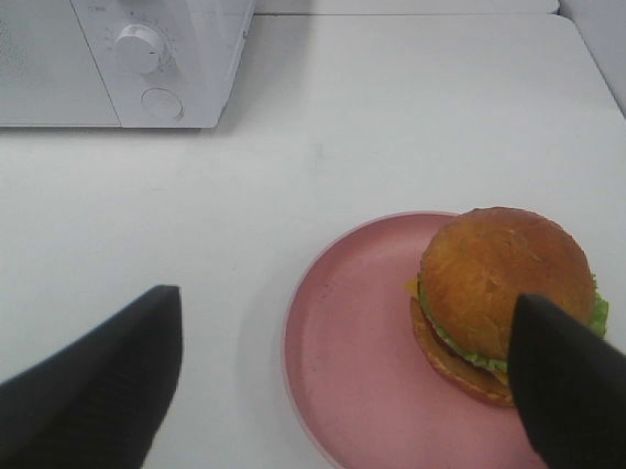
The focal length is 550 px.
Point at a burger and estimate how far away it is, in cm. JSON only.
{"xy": [501, 276], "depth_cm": 30.1}
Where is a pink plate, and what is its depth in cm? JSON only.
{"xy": [352, 349], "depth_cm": 37.2}
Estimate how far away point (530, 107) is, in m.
0.57
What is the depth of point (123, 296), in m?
0.42
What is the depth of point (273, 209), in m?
0.47
